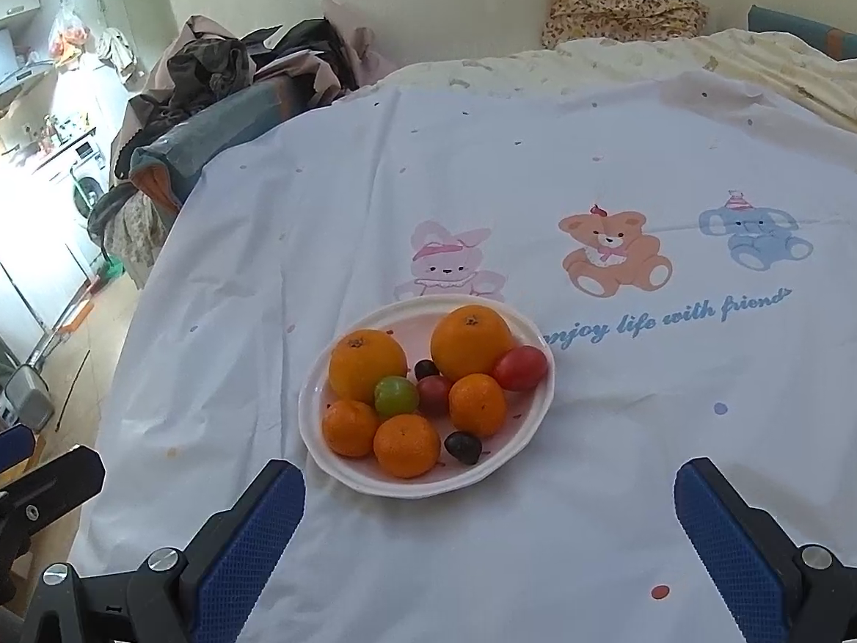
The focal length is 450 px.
Query: Direction check: does moving the white plate located at (x=332, y=463) to the red tomato located at (x=521, y=368) mean going left or right in the image?
1: right
2: left
Result: 1
Query: Ignoring left and right, is the printed pink rabbit up or down from the white plate located at (x=332, y=463) in the picture?
1: up
2: down
Result: 1
Query: Where is the printed pink rabbit vertically in the frame compared to the red tomato located at (x=521, y=368), up or down?
1: up
2: down
Result: 1
Query: To bring the printed pink rabbit over to the green fruit located at (x=397, y=396), does the robot need to move it down or up in the image?
1: up
2: down
Result: 2
Query: The printed pink rabbit doesn't move, so does the red tomato located at (x=521, y=368) have to travel farther from the camera or closer to the camera to get to it?
1: farther
2: closer
Result: 1
Query: i need to know: does the printed pink rabbit go farther from the camera or closer to the camera when it's moved to the green fruit located at (x=397, y=396)?
1: farther
2: closer
Result: 2
Query: Tell me whether the printed pink rabbit has to head closer to the camera or farther from the camera to reach the white plate located at (x=332, y=463).
1: farther
2: closer
Result: 2
Query: Is the red tomato located at (x=521, y=368) skinnier than 2 centimetres?
1: No
2: Yes
Result: 1
